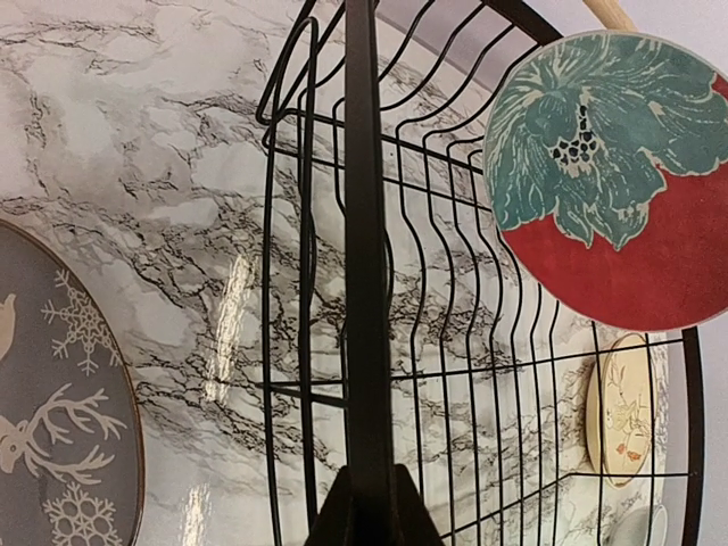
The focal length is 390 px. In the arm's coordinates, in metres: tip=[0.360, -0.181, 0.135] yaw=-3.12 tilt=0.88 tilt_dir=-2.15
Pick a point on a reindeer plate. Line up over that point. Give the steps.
Reindeer plate: at (72, 461)
Going straight down, the gripper lands at: (246, 430)
Offset right in the picture ≈ -0.095 m
Offset up in the picture ≈ -0.020 m
Picture right, in the arm's axes = (cos(yaw), sin(yaw)) = (cos(-3.12), sin(-3.12)) = (-1.000, -0.022)
Picture up, in the arm's axes = (-sin(yaw), cos(yaw)) = (0.022, -1.000)
Move = offset right · picture right + offset up · picture up = -0.095 · (-1.000, -0.022) + (-0.020) · (0.022, -1.000) = (0.095, 0.022) m
Goal = tip + move = (0.360, -0.181) + (0.095, 0.022) = (0.455, -0.159) m
Length of the move = √(0.095² + 0.022²) = 0.098 m
Lined up before the move (within 0.02 m)? 0.098 ≥ 0.02, so no
